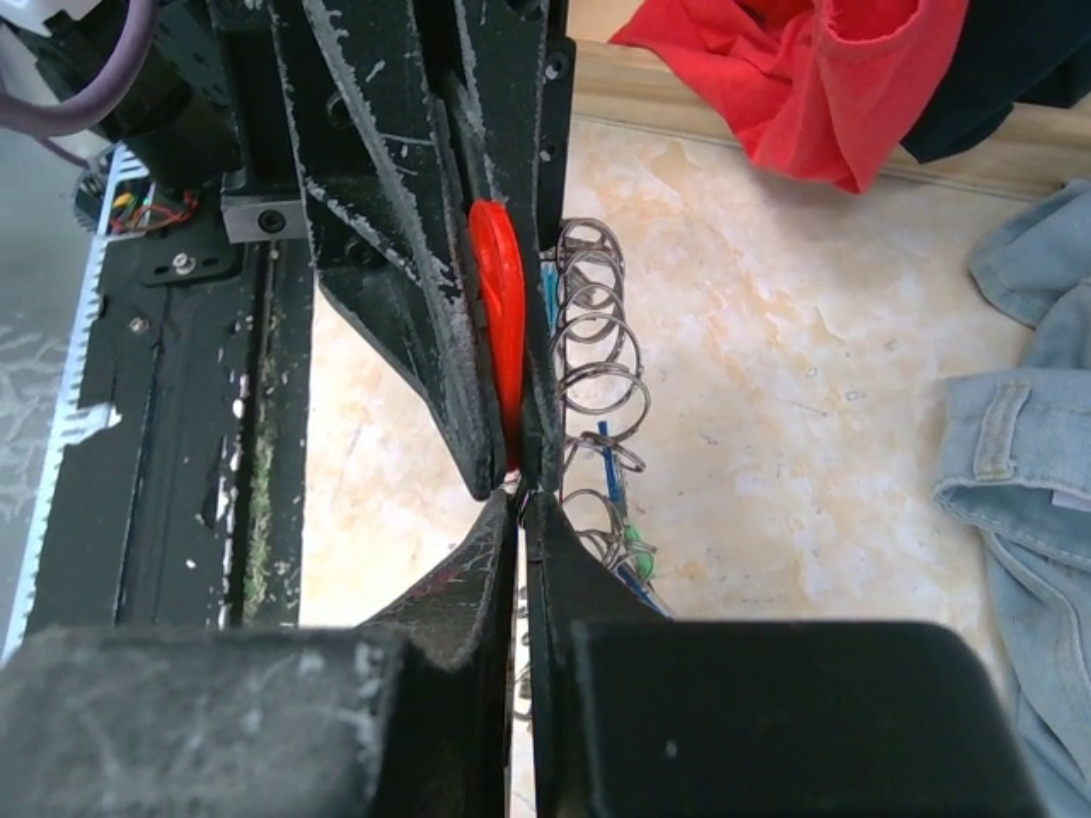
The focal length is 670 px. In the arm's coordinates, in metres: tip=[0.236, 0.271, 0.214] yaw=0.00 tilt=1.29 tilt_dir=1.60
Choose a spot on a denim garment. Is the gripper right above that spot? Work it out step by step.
Denim garment: pixel (1016, 438)
Going straight down, the gripper lands at: (528, 505)
Gap right in the image ≈ 0.188 m
Gap up in the image ≈ 0.060 m
Image right, in the arm's axes = (cos(yaw), sin(yaw)) = (cos(0.00), sin(0.00)) = (1.000, 0.000)
Image up, in the arm's axes = (-sin(yaw), cos(yaw)) = (0.000, 1.000)
Move = gap right × image right + gap up × image up = 0.188 × (1.000, 0.000) + 0.060 × (0.000, 1.000) = (0.188, 0.060) m
Goal = tip + move = (0.236, 0.271) + (0.188, 0.060) = (0.424, 0.331) m
Distance to move = √(0.188² + 0.060²) = 0.197 m
Lined up (within 0.02 m)? 0.197 ≥ 0.02, so no
